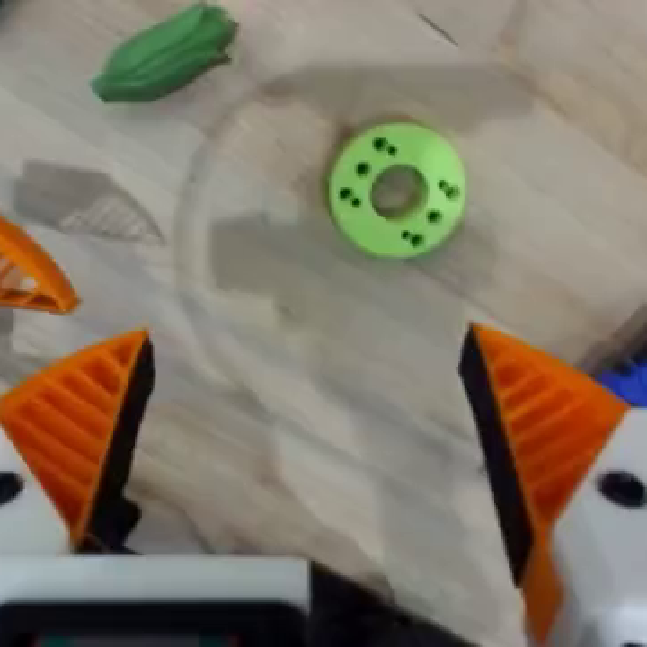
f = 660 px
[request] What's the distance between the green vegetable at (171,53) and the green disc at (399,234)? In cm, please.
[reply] 18.2 cm
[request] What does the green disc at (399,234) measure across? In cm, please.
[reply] 8.8 cm
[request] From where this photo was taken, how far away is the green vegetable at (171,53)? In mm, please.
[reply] 391 mm
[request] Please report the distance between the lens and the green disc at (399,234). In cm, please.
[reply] 43.5 cm
